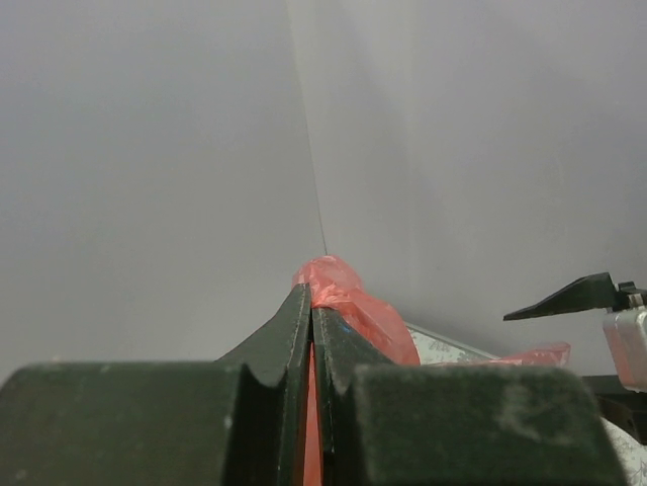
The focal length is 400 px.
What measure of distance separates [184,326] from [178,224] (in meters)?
0.196

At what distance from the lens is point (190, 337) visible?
758 mm

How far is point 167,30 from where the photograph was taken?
0.610 metres

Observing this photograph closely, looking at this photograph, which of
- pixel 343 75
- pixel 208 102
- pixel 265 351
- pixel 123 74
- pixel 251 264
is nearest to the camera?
pixel 265 351

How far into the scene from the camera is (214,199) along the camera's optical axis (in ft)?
2.418

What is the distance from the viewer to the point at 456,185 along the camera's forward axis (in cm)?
70.9

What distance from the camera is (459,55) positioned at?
59.7 centimetres

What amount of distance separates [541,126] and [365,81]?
1.014 feet

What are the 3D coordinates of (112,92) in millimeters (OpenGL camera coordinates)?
(-294, 223, -570)

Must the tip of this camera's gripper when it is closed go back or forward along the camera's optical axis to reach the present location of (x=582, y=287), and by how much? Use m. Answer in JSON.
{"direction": "forward", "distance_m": 0.129}

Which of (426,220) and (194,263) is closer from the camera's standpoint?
(194,263)

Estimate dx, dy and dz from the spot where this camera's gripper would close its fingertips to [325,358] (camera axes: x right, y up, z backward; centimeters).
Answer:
(0.3, -0.5, 6.8)

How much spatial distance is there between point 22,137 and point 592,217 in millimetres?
804

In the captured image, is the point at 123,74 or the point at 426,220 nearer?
the point at 123,74

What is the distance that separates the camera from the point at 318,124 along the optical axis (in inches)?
33.16

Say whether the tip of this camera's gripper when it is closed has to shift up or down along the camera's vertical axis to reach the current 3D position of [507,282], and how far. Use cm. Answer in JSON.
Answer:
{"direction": "down", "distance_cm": 4.9}

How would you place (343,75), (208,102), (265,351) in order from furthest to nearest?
(343,75) → (208,102) → (265,351)

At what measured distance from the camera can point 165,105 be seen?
631 mm

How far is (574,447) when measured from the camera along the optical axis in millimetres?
29

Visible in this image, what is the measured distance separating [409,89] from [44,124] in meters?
0.554

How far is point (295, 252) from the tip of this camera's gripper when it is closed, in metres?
0.793

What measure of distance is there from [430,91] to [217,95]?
1.200 feet

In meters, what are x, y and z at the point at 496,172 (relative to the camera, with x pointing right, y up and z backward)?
(0.299, 0.122, -0.650)

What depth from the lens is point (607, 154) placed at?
0.541m

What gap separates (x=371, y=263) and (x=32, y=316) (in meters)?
0.661

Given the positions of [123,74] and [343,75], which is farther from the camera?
[343,75]

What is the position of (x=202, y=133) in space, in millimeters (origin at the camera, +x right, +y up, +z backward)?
(-197, 198, -690)
